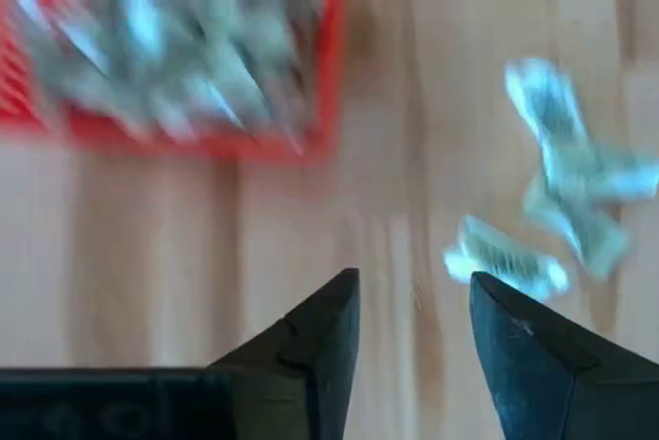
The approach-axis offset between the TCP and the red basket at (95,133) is 7.0 cm.
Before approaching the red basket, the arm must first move 13.2 cm left and 3.5 cm up.
